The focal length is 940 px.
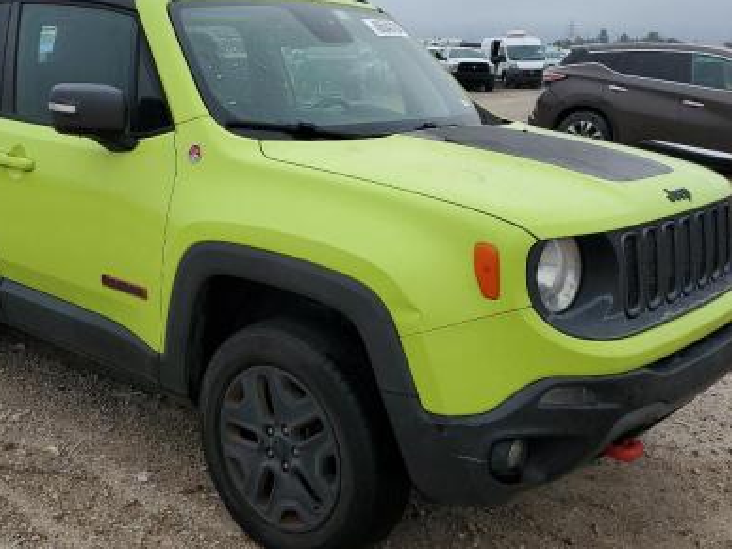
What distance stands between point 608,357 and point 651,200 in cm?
61

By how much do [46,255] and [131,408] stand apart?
3.10ft

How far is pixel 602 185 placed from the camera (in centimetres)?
298

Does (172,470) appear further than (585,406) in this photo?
Yes

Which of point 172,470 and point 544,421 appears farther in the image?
point 172,470

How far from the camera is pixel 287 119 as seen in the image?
10.8ft

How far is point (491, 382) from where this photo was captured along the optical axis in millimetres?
2594

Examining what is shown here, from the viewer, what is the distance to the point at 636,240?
2885mm

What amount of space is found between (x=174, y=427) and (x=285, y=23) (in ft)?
5.90

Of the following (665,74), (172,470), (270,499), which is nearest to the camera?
(270,499)

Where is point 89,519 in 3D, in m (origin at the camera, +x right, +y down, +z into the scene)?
(-0.99, 0.88, 3.34)

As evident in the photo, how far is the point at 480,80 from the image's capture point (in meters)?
31.4

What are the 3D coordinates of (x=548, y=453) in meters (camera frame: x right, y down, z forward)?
(0.50, 0.50, 2.70)

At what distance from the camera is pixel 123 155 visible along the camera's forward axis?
333cm

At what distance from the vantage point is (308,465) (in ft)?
9.75

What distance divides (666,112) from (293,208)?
9581 millimetres

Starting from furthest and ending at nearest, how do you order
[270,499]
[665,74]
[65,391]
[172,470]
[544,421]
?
[665,74]
[65,391]
[172,470]
[270,499]
[544,421]

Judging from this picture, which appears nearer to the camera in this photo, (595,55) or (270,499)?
(270,499)

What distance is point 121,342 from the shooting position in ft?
11.2

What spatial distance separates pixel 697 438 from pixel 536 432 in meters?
1.95

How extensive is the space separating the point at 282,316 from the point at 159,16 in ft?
4.02

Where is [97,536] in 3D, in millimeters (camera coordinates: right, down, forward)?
(-932, 909, 3233)

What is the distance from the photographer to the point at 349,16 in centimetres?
409
